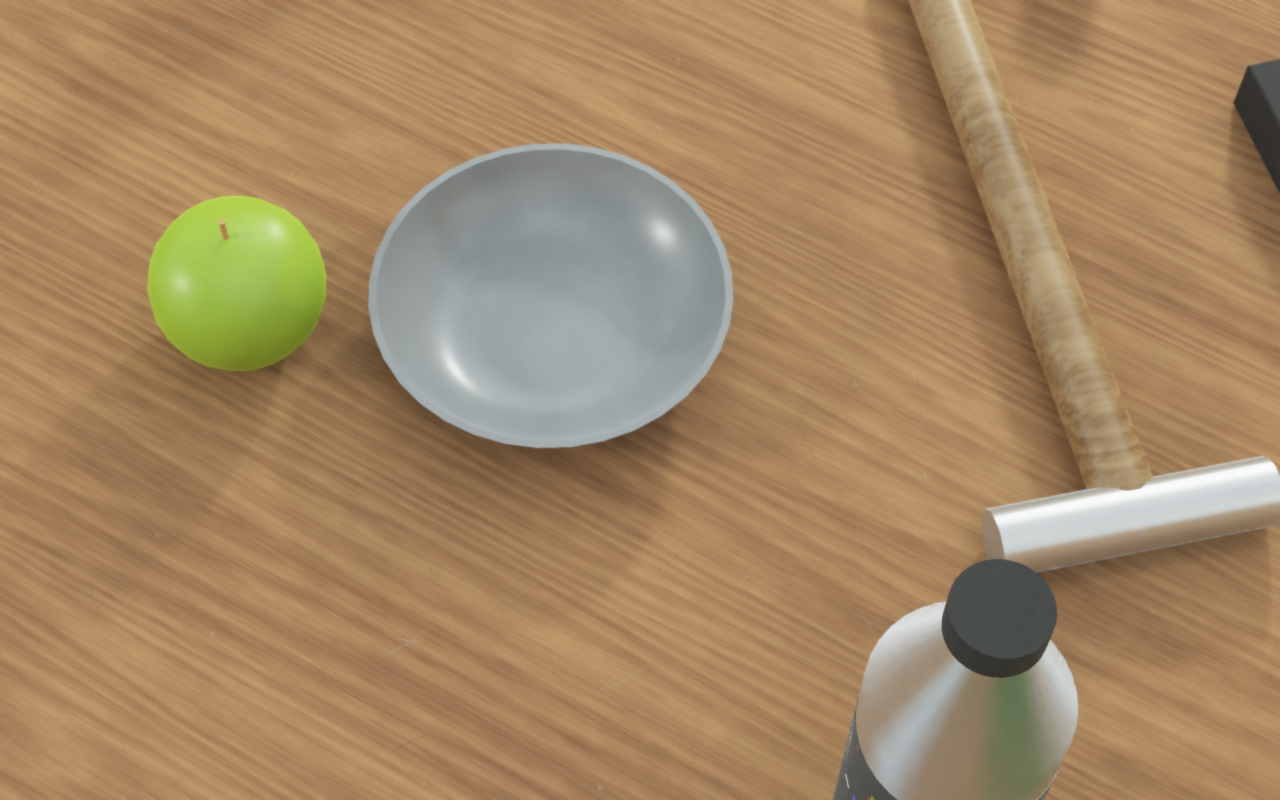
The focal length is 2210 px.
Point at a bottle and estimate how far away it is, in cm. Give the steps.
Position in the image: (965, 697)
Edges: (863, 679), (1072, 679)
Apparent size = 1072 − 863 = 209 px
Real size ≈ 6.1 cm
Distance = focal length × real size ÷ apparent size = 2210 × 6.1 ÷ 209 = 64.5 cm
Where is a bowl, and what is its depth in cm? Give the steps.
Position in the image: (550, 295)
Edges: (369, 295), (732, 295)
Apparent size = 732 − 369 = 363 px
Real size ≈ 14.2 cm
Distance = focal length × real size ÷ apparent size = 2210 × 14.2 ÷ 363 = 86.5 cm
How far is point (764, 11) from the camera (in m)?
0.977
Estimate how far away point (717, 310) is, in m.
0.866
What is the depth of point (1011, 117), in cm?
92.0
